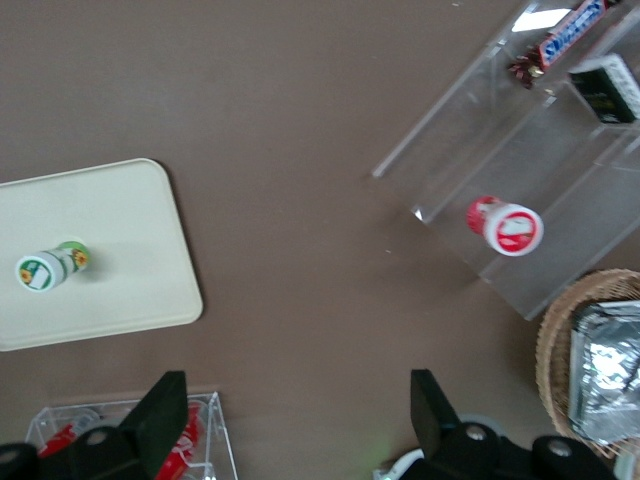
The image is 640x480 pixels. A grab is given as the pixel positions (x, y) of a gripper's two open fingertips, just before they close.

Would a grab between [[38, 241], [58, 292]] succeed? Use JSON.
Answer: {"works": true}

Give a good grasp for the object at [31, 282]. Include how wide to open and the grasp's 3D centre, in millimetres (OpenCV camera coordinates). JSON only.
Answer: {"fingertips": [[36, 244], [65, 289]], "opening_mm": 75, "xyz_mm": [-393, 38, 549]}

